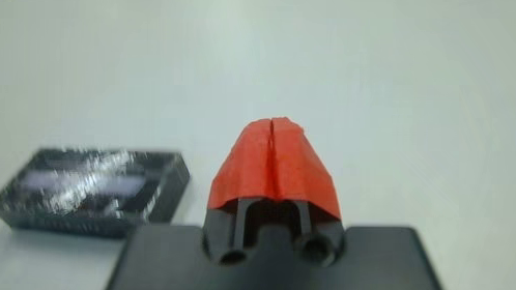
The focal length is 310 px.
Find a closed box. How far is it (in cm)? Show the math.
Pixel: (89, 186)
Edges: (0, 191), (182, 195)
Span in pixels = sqrt((182 - 0)**2 + (195 - 191)**2) = 182 px
True span ~ 11.3 cm
Depth = focal length * true span / span in pixels = 310 * 11.3 / 182 = 19.2 cm
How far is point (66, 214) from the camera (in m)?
0.175
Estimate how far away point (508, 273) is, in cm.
14.0
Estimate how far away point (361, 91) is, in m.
0.256
